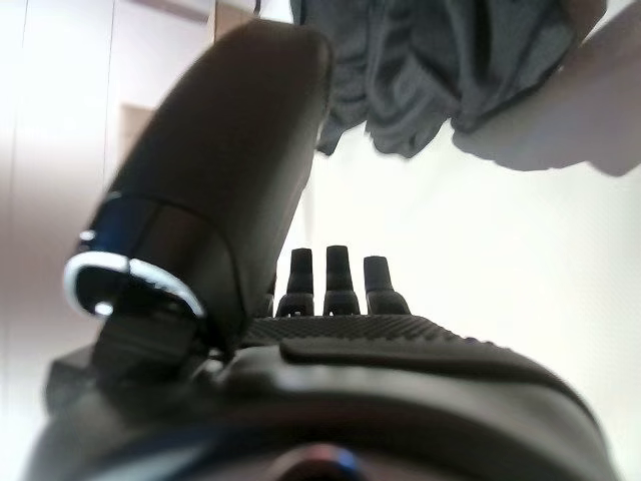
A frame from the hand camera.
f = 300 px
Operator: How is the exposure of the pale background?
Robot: Very bright and washed out
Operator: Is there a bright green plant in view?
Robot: No, there is no green plant in view.
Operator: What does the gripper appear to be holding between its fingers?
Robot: Nothing that can be seen
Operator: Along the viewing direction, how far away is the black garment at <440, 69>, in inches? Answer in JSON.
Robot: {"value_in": 8.5}
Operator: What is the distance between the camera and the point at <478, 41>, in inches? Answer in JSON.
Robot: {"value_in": 7.7}
